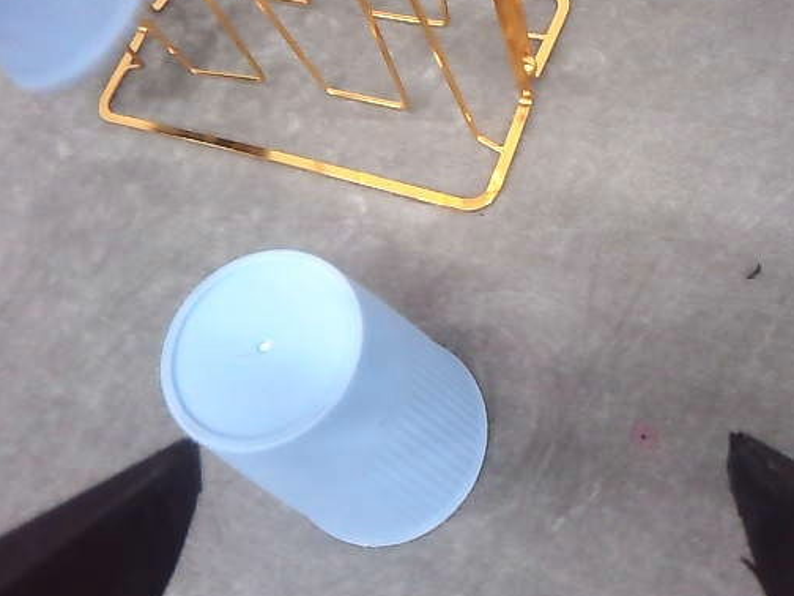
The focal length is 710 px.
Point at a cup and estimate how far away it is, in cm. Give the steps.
Location: (295, 374)
Edges: (263, 486), (390, 307)
Size in pixels = sqrt((390 - 263)^2 + (486 - 307)^2) = 219 px
Real size: about 6.0 cm
Depth = focal length * real size / size in pixels = 710 * 6.0 / 219 = 19.5 cm
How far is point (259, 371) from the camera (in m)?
0.186
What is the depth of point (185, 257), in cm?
33.8
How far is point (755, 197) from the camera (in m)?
0.293
